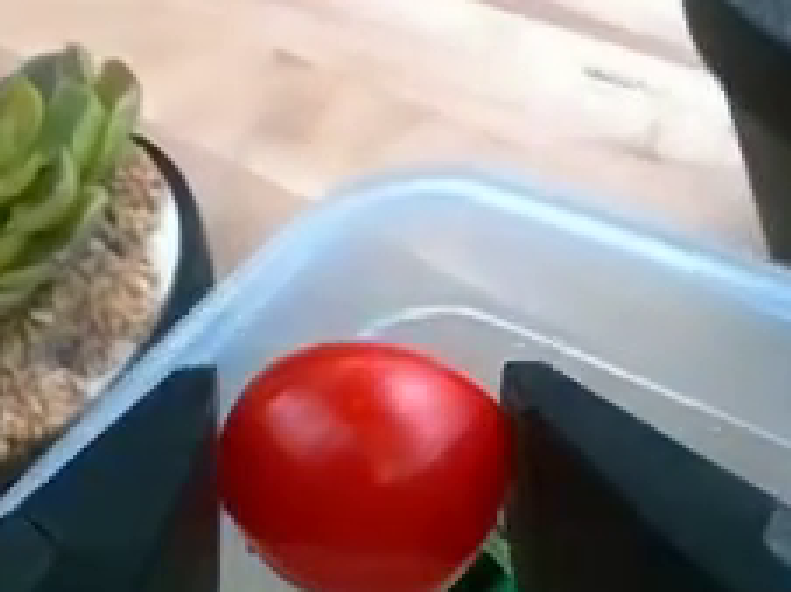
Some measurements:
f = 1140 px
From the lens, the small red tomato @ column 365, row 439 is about 10 centimeters away.
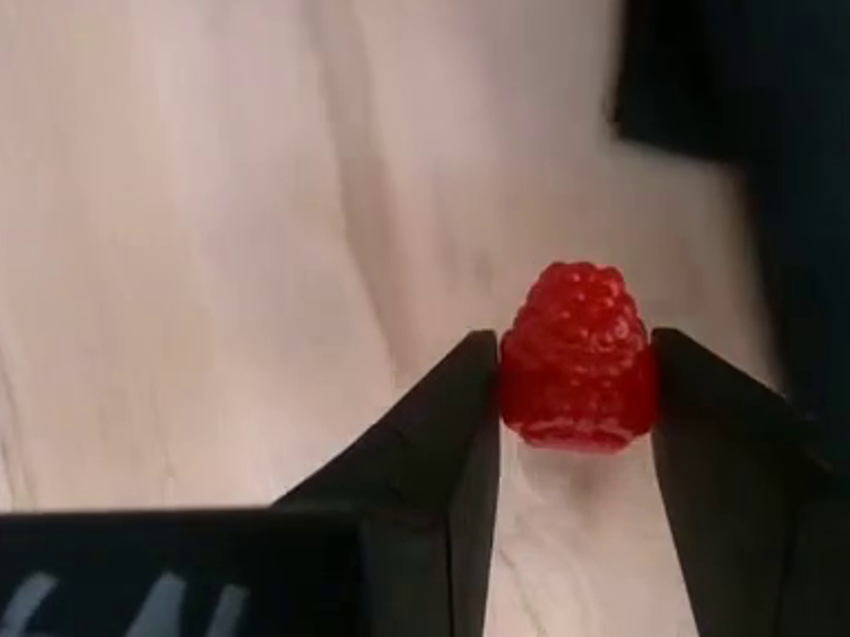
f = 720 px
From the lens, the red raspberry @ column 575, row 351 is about 10 centimeters away.
